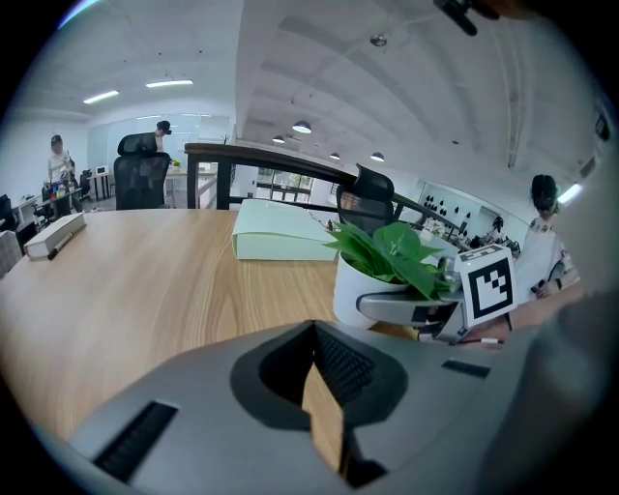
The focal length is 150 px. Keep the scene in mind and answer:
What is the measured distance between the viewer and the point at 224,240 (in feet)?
1.12

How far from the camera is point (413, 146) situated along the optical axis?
3.78 m

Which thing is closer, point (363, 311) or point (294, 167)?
point (363, 311)

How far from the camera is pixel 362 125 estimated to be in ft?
12.89

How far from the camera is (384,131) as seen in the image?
3850mm

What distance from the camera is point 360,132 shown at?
14.504 feet

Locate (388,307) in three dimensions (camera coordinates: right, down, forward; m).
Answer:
(0.086, 0.063, 0.139)

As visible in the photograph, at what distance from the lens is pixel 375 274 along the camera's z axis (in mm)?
163

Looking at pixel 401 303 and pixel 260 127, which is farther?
pixel 260 127

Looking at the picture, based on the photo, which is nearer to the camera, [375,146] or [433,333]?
[433,333]

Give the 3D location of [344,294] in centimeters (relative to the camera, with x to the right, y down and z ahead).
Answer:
(4.7, 5.9, 18.1)

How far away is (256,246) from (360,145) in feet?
23.76

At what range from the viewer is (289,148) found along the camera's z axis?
5.82 meters

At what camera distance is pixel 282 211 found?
17.76 inches

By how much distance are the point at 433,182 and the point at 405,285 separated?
20.123 feet

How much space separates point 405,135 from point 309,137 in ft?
12.62

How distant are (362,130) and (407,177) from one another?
2481mm

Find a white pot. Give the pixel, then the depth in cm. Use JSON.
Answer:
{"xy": [360, 287], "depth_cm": 16.1}
